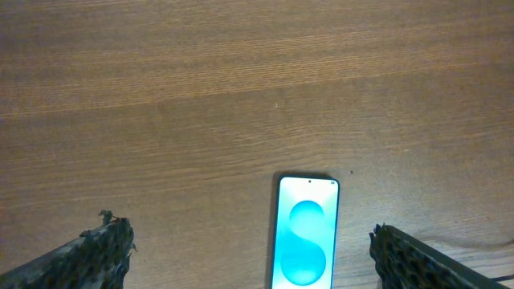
<question>Along the approach axis only, how far from the fingertips to the phone at (307,197)? Round it.</question>
<answer>19 cm</answer>
<question>quick check: the phone at (307,197) left or right of the tool tip</question>
<answer>Right</answer>
